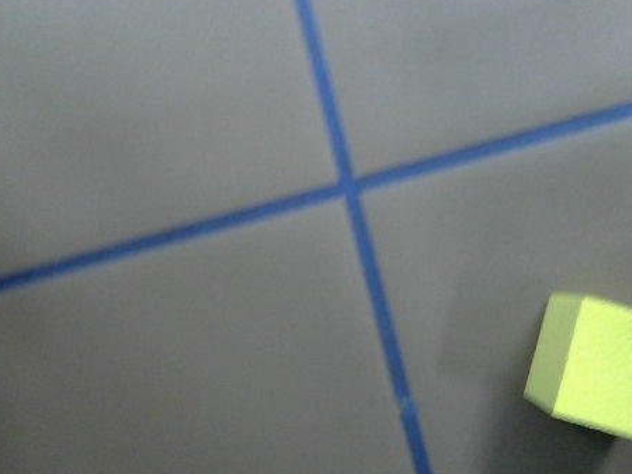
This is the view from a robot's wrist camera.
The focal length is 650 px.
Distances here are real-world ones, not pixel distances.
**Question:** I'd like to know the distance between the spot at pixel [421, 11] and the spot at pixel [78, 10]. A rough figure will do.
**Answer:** 214 millimetres

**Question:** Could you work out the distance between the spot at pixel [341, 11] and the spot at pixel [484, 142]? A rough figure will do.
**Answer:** 118 millimetres

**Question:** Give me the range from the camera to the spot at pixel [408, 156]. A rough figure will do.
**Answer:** 390 millimetres

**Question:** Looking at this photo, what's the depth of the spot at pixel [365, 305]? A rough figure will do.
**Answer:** 388 millimetres

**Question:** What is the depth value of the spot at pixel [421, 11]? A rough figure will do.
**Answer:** 393 millimetres

